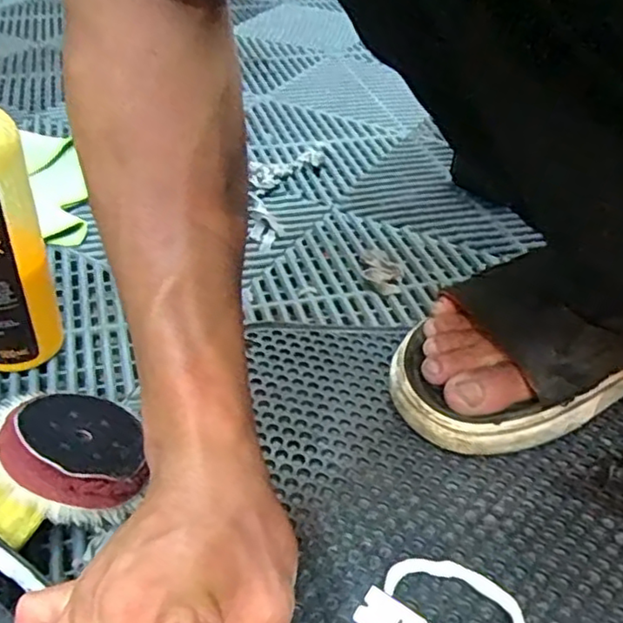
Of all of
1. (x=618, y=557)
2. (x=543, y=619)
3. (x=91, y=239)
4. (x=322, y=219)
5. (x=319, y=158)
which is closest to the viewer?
(x=543, y=619)

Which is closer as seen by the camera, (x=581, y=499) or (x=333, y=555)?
(x=333, y=555)

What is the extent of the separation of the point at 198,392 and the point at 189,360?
1.5 centimetres

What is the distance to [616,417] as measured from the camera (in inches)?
17.39

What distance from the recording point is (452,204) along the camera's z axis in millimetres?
660

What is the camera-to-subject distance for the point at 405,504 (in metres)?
0.373

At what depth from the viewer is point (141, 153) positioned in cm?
28.9

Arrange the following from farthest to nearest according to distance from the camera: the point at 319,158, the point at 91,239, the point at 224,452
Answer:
the point at 319,158 → the point at 91,239 → the point at 224,452

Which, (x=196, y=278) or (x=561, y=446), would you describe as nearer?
(x=196, y=278)

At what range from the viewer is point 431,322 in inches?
18.08

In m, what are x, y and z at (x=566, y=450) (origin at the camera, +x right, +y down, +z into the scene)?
(0.158, 0.087, 0.419)

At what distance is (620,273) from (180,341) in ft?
0.961

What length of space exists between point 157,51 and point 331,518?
0.251 metres

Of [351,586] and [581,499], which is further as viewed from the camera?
[581,499]

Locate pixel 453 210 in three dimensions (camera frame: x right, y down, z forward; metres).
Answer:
(0.134, -0.095, 0.652)

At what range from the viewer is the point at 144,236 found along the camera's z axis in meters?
0.289

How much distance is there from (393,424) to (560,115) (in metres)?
0.221

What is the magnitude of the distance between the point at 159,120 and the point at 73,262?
0.951 ft

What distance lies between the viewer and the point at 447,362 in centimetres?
42.4

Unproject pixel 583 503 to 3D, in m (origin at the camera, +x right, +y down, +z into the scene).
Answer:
(0.156, 0.111, 0.386)

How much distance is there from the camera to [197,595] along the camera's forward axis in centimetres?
22.4

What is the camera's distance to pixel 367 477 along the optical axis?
0.385m

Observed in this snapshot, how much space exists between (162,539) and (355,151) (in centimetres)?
58.0
